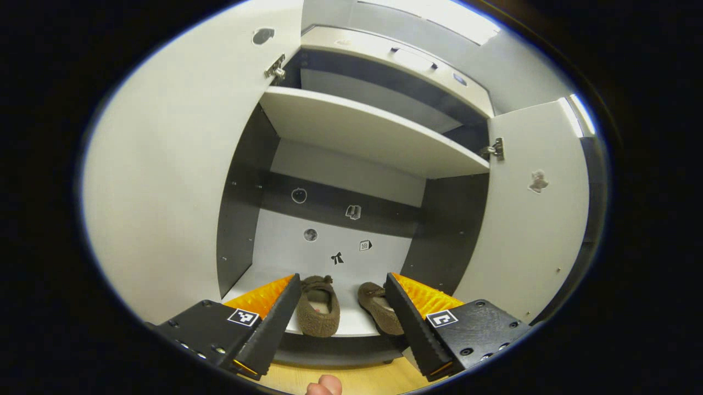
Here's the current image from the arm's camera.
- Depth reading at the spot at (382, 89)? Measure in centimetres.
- around 33.6 cm
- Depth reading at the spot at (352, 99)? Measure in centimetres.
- around 40.5 cm
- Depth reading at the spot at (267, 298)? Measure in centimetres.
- around 9.4 cm
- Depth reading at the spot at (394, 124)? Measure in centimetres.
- around 23.5 cm
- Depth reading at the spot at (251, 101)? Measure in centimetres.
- around 17.0 cm
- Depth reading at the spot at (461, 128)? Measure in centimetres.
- around 38.8 cm
